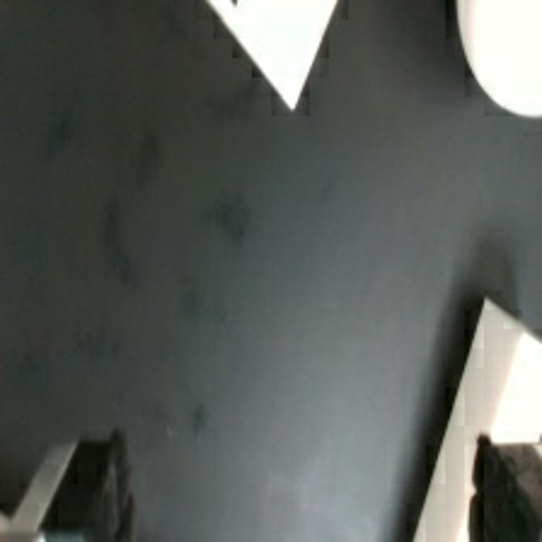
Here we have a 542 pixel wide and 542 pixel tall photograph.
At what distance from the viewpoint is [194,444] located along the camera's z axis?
19.6cm

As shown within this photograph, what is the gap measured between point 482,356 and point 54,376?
208mm

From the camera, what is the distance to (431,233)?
0.184 m

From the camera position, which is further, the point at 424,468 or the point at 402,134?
the point at 424,468

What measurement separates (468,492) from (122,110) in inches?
7.21

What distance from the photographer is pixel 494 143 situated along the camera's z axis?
179 millimetres

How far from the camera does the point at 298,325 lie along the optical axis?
0.619 ft

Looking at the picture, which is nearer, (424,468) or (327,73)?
(327,73)

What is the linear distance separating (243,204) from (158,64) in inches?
2.02

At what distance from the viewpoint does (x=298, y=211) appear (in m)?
0.181

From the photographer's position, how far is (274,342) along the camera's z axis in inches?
7.47

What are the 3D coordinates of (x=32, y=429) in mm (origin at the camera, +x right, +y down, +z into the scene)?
(-122, 46, 193)

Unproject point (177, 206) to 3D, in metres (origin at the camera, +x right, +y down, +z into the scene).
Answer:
(-0.046, -0.016, 0.179)

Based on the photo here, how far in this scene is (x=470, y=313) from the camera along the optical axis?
0.622 ft

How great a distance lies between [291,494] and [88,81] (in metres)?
0.150

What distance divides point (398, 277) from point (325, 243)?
3.7 centimetres

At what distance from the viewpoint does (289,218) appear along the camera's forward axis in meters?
0.182

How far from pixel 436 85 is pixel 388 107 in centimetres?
2.2

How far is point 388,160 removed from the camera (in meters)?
0.179

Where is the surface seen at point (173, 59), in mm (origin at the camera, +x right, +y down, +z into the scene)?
(-45, -52, 171)
